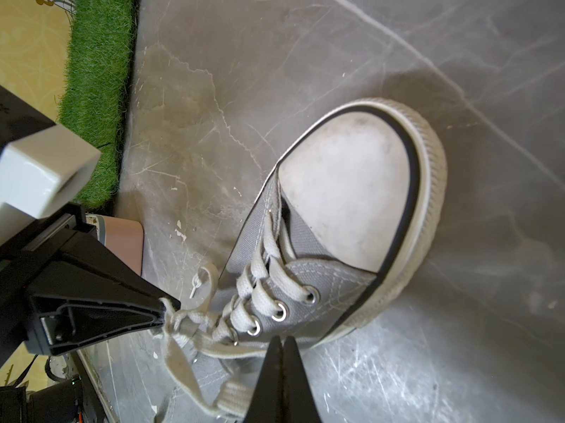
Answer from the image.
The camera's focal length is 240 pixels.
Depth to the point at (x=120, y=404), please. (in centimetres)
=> That's 32.8 centimetres.
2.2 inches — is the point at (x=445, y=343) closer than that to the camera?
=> no
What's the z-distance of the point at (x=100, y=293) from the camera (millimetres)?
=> 142 millimetres or so.
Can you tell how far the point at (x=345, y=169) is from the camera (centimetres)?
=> Depth: 9.8 centimetres.
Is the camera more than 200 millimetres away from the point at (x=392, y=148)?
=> no
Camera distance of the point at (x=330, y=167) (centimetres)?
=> About 10.2 centimetres.
